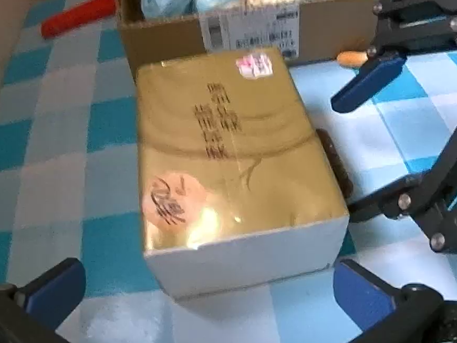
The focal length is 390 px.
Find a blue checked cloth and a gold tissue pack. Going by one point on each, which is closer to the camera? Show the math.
Blue checked cloth: at (46, 154), depth ~ 29.1 cm
Gold tissue pack: at (235, 159), depth ~ 18.9 cm
Compare the depths: 18.9 < 29.1
Closer: gold tissue pack
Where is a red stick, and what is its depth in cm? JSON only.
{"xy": [78, 20], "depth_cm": 39.7}
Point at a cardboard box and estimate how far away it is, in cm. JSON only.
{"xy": [162, 38], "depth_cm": 27.2}
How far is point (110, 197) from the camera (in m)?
0.260
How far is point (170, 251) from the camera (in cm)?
16.6
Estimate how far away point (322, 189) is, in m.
0.175
